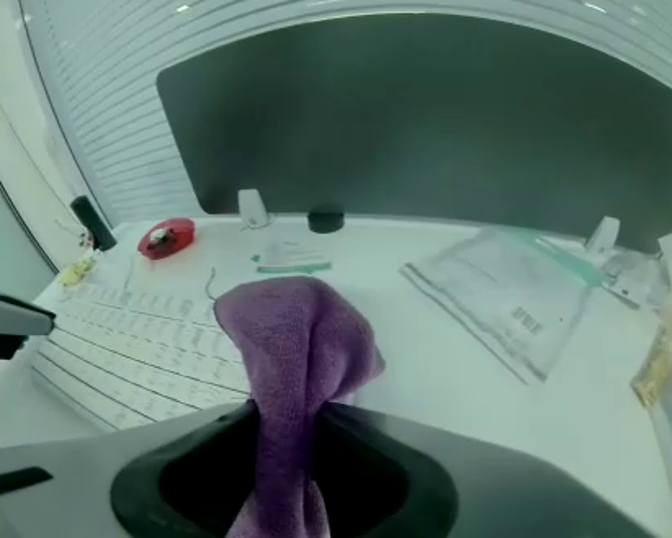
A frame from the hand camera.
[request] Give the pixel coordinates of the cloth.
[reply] [296, 354]
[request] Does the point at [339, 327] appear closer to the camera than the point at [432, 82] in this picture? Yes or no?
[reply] yes
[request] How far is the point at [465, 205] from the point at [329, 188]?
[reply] approximately 18.1 cm
